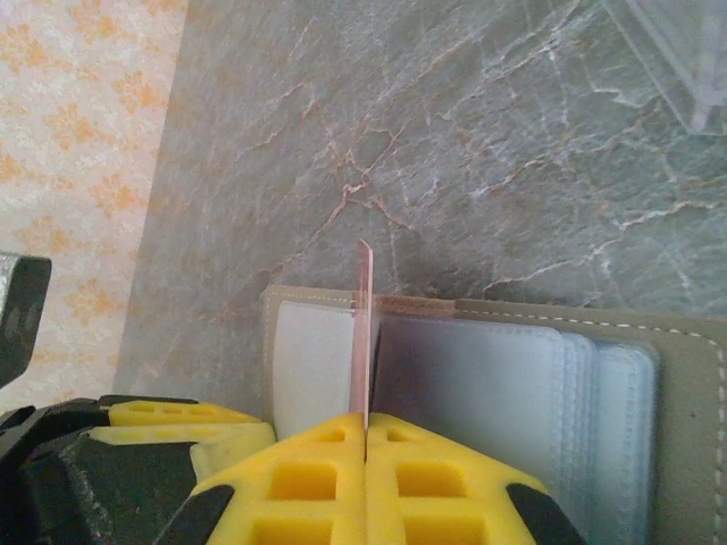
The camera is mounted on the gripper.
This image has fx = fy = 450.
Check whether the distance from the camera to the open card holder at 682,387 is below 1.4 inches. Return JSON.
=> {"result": false}
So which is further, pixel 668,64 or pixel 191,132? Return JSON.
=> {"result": "pixel 191,132"}
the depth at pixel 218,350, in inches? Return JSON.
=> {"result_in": 10.0}
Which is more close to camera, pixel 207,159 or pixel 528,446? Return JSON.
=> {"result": "pixel 528,446"}
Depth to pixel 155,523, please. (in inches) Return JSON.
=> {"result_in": 5.2}
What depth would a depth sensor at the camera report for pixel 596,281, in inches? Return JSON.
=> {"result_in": 3.5}
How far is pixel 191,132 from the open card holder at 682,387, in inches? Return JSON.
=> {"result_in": 16.9}
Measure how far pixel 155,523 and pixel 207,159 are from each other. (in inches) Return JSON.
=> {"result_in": 11.0}
